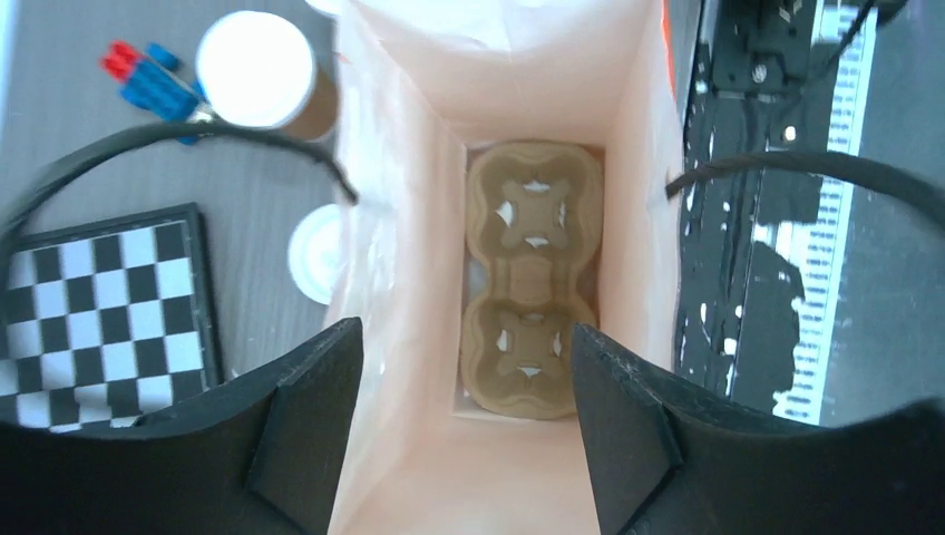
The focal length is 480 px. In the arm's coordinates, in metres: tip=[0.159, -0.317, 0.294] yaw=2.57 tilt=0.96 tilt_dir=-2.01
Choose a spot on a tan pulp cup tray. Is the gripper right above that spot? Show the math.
Tan pulp cup tray: at (533, 297)
Spot straight below the gripper: (525, 313)
Gap right in the picture ≈ 0.007 m
Gap up in the picture ≈ 0.014 m
Picture right, in the arm's axes = (cos(yaw), sin(yaw)) = (cos(2.57), sin(2.57)) = (-0.841, 0.541)
Picture up, in the arm's axes = (-sin(yaw), cos(yaw)) = (-0.541, -0.841)
Move = gap right × picture right + gap up × picture up = 0.007 × (-0.841, 0.541) + 0.014 × (-0.541, -0.841) = (-0.013, -0.008) m
Goal = tip + move = (0.159, -0.317) + (-0.013, -0.008) = (0.146, -0.325) m
Length of the move = √((-0.013)² + (-0.008)²) = 0.015 m
Lined up (within 0.02 m)? 0.015 < 0.02, so yes
